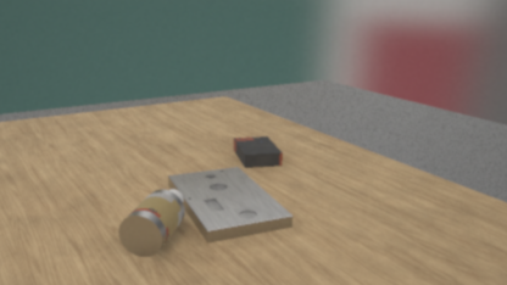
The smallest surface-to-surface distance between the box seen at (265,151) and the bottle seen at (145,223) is 9.4 inches.
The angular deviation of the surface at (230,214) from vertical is 90°.
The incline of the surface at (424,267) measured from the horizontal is 0°.
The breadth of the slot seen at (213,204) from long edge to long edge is 0.8 inches.
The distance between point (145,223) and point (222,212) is 5.6 inches.
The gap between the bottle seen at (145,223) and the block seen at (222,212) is 0.4 inches.
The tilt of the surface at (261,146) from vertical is 90°.
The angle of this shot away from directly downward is 72°.
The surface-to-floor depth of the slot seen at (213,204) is 0.2 inches.
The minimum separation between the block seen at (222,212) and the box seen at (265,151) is 1.8 inches.
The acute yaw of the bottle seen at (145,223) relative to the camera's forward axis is 11°.
